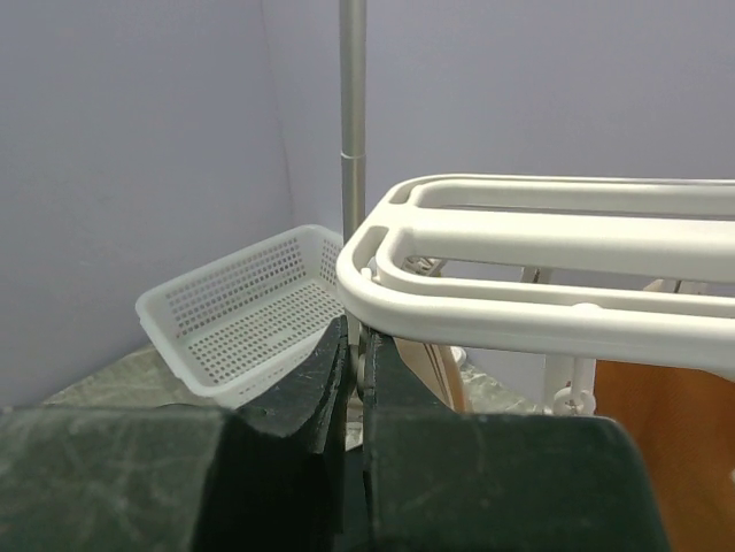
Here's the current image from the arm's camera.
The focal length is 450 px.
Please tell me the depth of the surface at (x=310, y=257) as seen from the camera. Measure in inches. Close to 34 inches.
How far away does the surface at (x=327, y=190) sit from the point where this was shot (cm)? Close to 78 centimetres.
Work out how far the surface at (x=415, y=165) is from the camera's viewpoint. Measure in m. I'd say 0.61 metres.
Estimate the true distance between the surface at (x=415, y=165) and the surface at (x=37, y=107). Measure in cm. It comes to 48 centimetres.
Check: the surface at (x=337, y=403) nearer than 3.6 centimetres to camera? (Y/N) N
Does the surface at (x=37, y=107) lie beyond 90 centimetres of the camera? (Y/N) N
